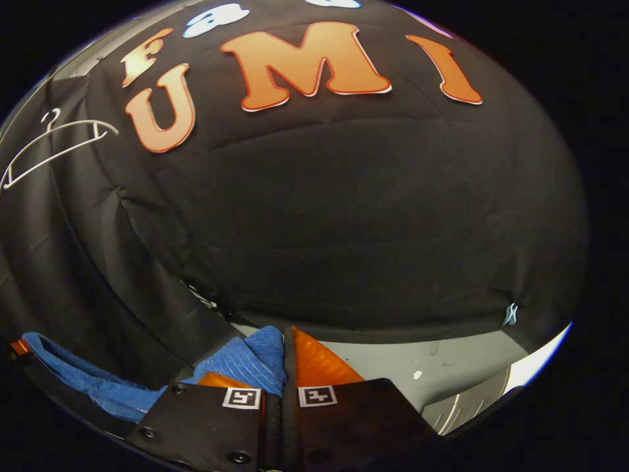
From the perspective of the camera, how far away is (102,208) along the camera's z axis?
21.76 inches

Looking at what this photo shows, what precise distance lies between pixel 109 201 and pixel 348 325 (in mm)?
1361

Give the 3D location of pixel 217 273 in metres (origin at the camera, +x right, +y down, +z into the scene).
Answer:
(-0.466, 0.207, 0.935)

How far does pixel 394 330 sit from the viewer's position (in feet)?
3.22

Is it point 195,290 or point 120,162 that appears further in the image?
point 195,290

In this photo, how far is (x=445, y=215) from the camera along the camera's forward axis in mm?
522

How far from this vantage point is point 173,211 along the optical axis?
2.408 feet

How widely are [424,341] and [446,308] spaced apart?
357 millimetres

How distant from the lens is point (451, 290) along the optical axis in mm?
718

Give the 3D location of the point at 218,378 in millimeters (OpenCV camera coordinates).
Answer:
(-42, 78, 71)

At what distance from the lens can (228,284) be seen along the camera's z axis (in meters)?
0.98

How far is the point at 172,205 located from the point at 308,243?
56.8cm

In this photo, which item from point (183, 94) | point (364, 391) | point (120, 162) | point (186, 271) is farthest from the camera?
point (186, 271)

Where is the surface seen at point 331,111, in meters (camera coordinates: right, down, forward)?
(0.056, -0.327, 0.412)

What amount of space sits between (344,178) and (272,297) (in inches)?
28.45

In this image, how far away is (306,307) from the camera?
96.0cm

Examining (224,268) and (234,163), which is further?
(224,268)

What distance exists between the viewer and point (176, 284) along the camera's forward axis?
891 millimetres

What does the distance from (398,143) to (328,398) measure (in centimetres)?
53.3

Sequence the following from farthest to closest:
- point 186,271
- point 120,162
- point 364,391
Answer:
point 186,271 → point 120,162 → point 364,391

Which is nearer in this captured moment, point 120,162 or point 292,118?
point 292,118

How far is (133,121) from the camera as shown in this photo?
1.448ft

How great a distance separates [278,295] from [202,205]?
0.57 m
